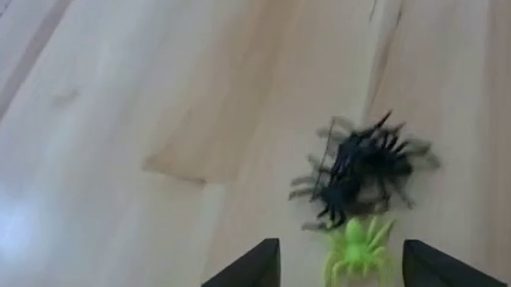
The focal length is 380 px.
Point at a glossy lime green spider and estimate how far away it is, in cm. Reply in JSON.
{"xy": [358, 253], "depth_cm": 12.8}
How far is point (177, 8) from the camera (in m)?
0.194
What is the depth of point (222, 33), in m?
0.181
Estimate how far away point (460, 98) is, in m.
0.146
